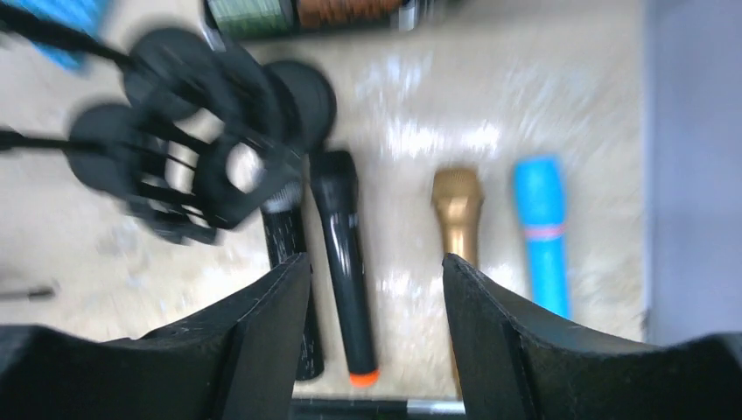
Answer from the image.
Input: If a person described the glossy black microphone at column 287, row 206 as being to the left of the gold microphone at column 457, row 187 here, did they make an error? Answer in JSON.
Output: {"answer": "no"}
Input: If the gold microphone at column 457, row 187 were removed, would the number of items to the right of the gripper, from the camera's view, go down? Answer in JSON.
Output: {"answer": "yes"}
Input: Shifting the gripper to the camera's right: is that moving closer to the glossy black microphone at column 287, row 206? Answer in JSON.
Output: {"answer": "no"}
